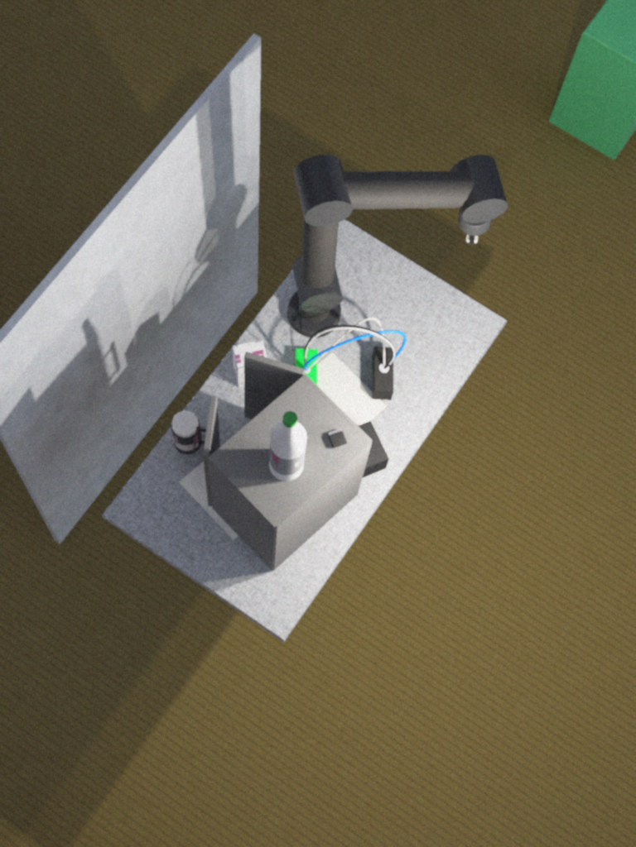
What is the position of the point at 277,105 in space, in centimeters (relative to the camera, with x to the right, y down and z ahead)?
(-14.6, -113.7, 470.0)

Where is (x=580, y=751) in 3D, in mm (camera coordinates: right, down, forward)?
(794, 992, 3973)

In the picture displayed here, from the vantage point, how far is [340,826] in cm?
386.4

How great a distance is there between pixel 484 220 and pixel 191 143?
721mm

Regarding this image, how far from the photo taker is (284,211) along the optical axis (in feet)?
14.94

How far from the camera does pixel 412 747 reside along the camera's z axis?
3.95 metres

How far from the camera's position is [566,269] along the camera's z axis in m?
4.53

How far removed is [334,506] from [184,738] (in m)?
1.11

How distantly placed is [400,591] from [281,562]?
3.102 ft

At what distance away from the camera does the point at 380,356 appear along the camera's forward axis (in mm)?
3402

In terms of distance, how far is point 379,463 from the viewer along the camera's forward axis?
3.30 meters

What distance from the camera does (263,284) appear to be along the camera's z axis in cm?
445.5

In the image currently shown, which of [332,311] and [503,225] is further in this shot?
[503,225]

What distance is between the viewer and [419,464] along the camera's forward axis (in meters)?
4.26

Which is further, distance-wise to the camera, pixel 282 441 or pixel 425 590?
pixel 425 590

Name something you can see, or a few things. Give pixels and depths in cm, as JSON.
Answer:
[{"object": "bottle", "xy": [287, 447], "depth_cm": 273.2}]

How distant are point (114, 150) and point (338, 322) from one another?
59.89 inches
